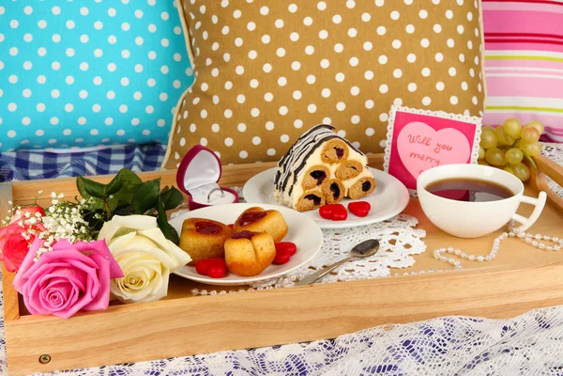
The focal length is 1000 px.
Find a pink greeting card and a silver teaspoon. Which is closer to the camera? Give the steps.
Pink greeting card: pixel (428, 142), depth ~ 117.4 cm
Silver teaspoon: pixel (354, 255), depth ~ 103.3 cm
Depths: 103.3 < 117.4
Answer: silver teaspoon
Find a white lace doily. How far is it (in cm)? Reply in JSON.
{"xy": [363, 268], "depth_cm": 101.9}
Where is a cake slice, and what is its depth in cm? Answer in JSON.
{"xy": [322, 171], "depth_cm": 113.5}
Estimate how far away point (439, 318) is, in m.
0.945
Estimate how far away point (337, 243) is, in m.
1.071
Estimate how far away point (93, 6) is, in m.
1.351
